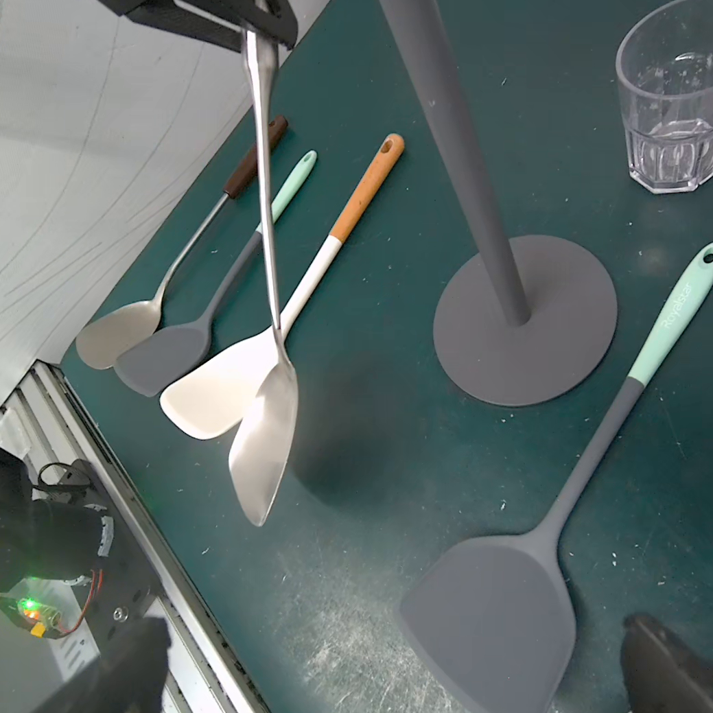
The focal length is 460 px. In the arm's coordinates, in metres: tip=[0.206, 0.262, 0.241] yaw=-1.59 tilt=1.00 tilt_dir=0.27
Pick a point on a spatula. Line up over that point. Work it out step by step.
Spatula: at (489, 611)
Spot straight below the gripper: (539, 641)
Error right in the image ~ -0.027 m
Error up in the image ~ 0.015 m
Image right, in the arm's axes = (cos(yaw), sin(yaw)) = (cos(-1.59), sin(-1.59)) = (-0.019, -1.000)
Image up, in the arm's axes = (-sin(yaw), cos(yaw)) = (1.000, -0.019)
Move = error right * image right + error up * image up = -0.027 * (-0.019, -1.000) + 0.015 * (1.000, -0.019) = (0.016, 0.027) m
Target = tip + move = (0.206, 0.262) + (0.016, 0.027) = (0.222, 0.289) m
Length of the move = sqrt(0.016**2 + 0.027**2) = 0.031 m
Lined up before the move (within 0.02 m)? 0.031 >= 0.02, so no
